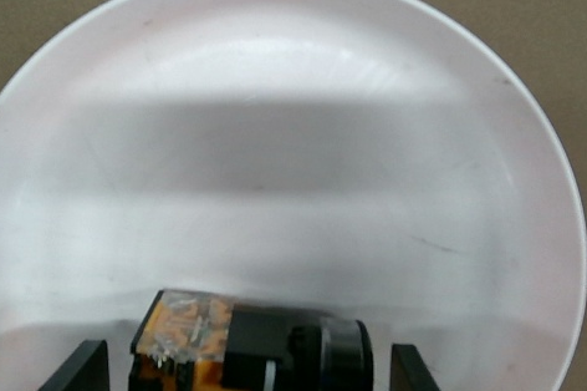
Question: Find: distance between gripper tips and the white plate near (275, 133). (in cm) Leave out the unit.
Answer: 7.6

